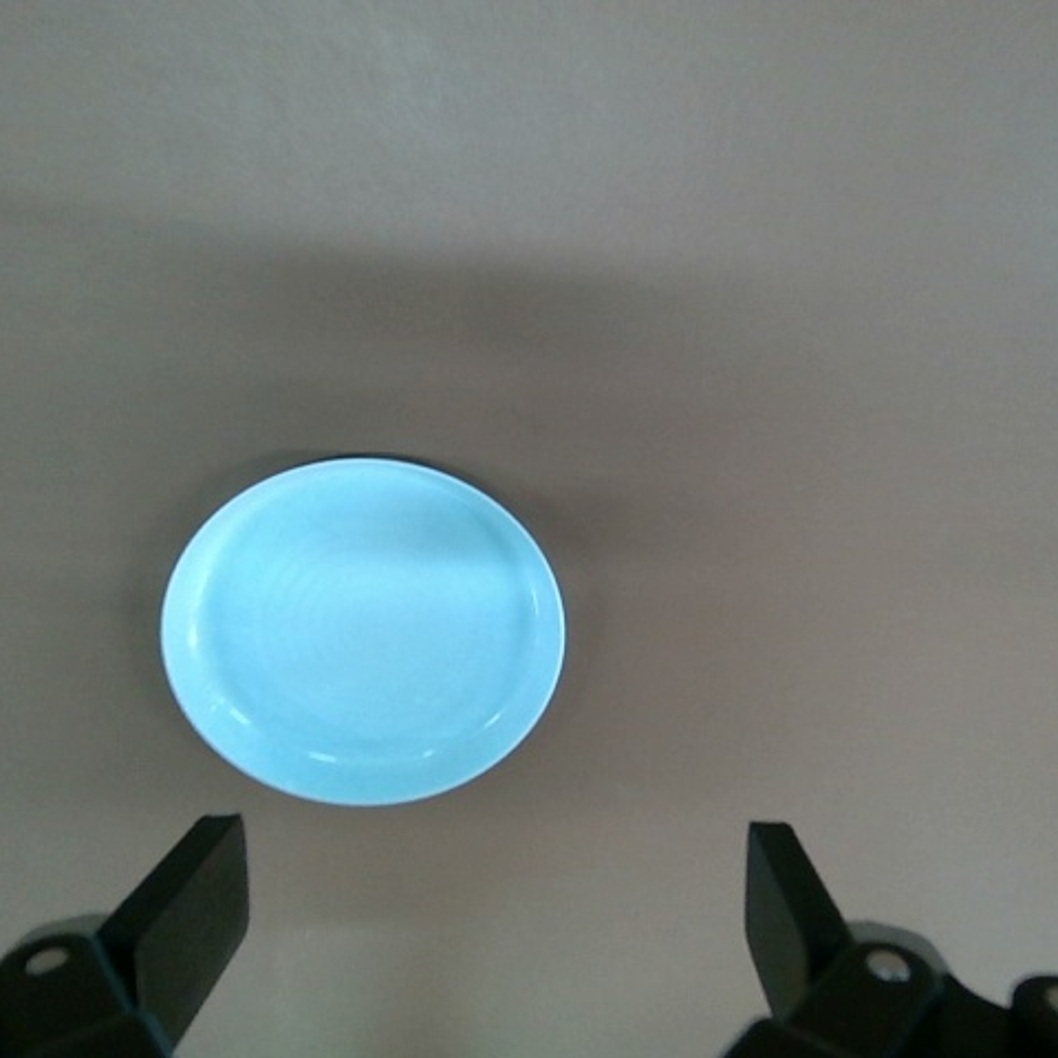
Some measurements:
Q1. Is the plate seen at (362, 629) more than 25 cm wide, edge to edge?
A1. nope

